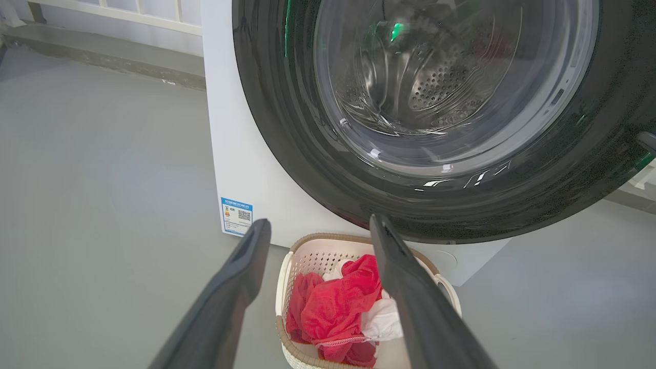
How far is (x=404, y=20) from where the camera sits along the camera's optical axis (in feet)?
0.971

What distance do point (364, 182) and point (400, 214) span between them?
0.081m

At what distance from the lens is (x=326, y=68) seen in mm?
330

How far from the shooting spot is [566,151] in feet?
0.991

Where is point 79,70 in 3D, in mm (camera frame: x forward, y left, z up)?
(946, 1001, 439)

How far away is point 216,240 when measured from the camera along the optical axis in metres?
0.550

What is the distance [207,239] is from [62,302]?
0.819ft

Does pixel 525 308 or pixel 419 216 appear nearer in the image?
pixel 419 216

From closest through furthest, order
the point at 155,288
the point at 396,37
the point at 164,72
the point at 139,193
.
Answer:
the point at 396,37 → the point at 155,288 → the point at 139,193 → the point at 164,72

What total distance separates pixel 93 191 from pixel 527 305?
1.066m

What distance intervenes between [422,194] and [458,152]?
82 millimetres

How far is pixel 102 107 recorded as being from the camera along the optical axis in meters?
0.795

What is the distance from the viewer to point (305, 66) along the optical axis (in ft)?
1.040

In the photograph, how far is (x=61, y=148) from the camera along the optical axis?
0.648 metres

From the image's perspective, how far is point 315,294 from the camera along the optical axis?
1.292 ft

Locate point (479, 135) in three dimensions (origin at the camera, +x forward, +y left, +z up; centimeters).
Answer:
(35.9, -21.8, 6.4)

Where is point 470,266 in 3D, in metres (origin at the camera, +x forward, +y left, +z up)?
(0.527, -0.302, -0.185)

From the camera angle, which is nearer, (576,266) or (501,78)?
(501,78)

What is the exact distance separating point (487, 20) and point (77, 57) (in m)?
1.424

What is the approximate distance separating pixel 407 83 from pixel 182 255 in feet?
1.723

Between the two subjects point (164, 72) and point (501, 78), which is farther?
point (164, 72)

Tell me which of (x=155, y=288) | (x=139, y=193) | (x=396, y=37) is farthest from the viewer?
(x=139, y=193)

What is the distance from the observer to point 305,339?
386 millimetres
